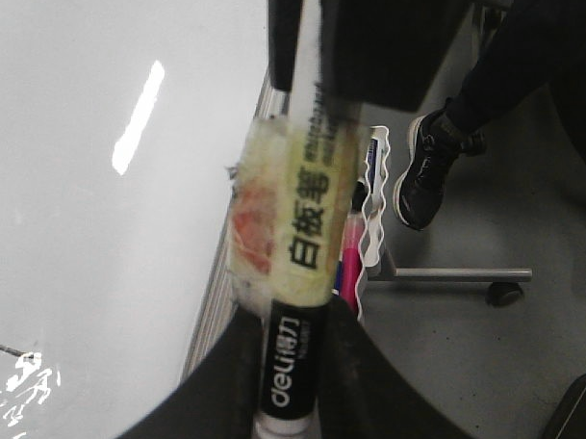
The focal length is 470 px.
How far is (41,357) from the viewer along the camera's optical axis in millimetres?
210

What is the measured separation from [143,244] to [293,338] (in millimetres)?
163

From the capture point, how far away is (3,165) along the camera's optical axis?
22.2cm

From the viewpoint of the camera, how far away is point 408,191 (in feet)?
3.870

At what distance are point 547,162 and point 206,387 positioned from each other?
1.477 metres

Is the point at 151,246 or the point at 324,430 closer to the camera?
the point at 324,430

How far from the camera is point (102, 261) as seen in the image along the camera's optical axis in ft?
0.769

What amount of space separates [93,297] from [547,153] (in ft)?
4.647

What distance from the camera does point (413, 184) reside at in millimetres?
1181

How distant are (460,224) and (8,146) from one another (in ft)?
4.081

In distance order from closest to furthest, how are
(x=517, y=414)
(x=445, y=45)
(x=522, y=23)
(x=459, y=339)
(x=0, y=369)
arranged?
(x=445, y=45) → (x=0, y=369) → (x=522, y=23) → (x=517, y=414) → (x=459, y=339)

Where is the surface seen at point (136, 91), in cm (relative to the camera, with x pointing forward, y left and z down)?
(26.9, 8.9, -7.3)

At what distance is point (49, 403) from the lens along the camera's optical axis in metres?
0.207

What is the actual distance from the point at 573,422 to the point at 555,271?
1.211ft

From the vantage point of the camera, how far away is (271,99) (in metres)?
0.324

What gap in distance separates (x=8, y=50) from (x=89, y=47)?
40 millimetres

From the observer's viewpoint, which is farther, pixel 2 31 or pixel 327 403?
pixel 2 31

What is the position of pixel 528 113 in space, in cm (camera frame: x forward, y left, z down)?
(144.9, -72.0, -32.5)

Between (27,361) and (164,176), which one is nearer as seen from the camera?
(27,361)

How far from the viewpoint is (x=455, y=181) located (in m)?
1.392

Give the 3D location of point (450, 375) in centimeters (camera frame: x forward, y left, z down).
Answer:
(112.2, -36.5, 36.0)

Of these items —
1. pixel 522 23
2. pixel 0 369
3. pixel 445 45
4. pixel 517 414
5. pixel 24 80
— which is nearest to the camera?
pixel 445 45

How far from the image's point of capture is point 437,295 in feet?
4.034
